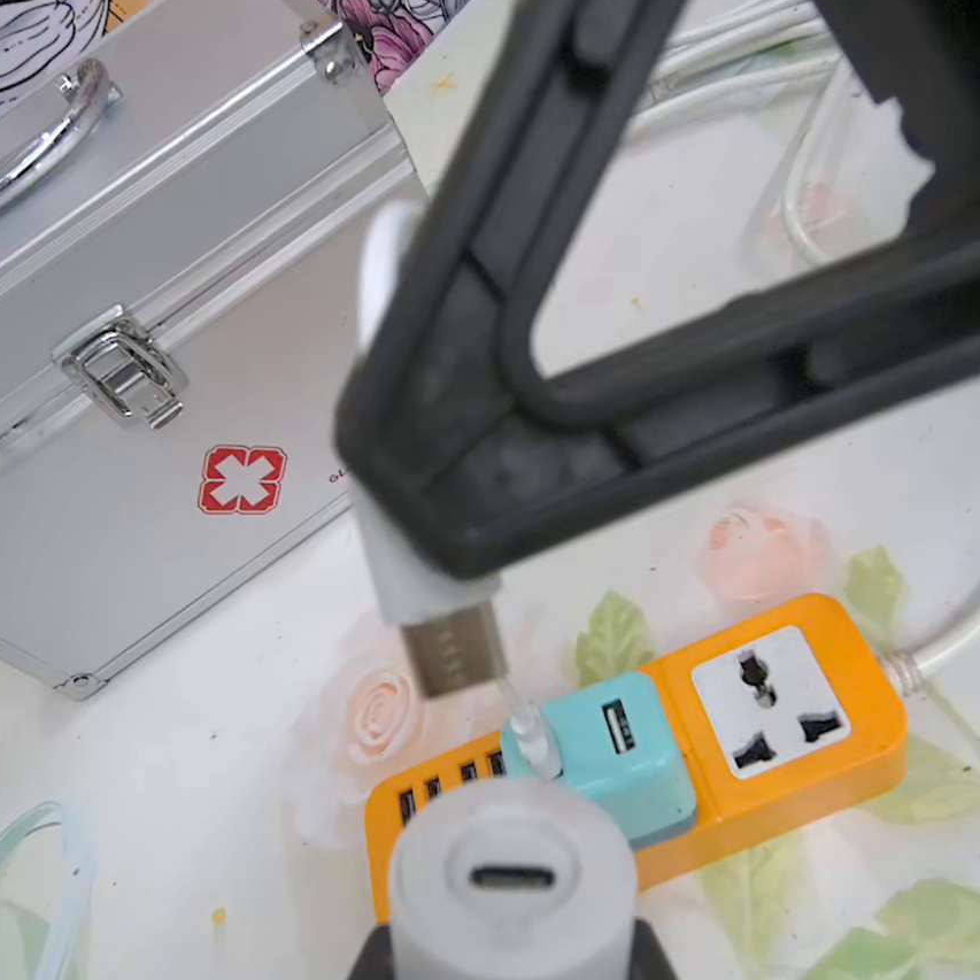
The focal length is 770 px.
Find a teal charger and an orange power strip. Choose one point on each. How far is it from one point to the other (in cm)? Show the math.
Teal charger: at (627, 774), depth ≈ 18.6 cm
Orange power strip: at (765, 803), depth ≈ 20.9 cm
Offset in the image plane ≈ 4.3 cm
Depth offset = 20.9 - 18.6 = 2.3 cm
Distance = sqrt(offset in the image plane^2 + depth offset^2) = sqrt(4.3^2 + 2.3^2) = 4.9 cm
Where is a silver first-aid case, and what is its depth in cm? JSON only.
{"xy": [23, 421], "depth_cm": 27.5}
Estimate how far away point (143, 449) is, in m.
0.301
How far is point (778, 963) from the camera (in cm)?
21.2
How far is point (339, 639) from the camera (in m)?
0.331
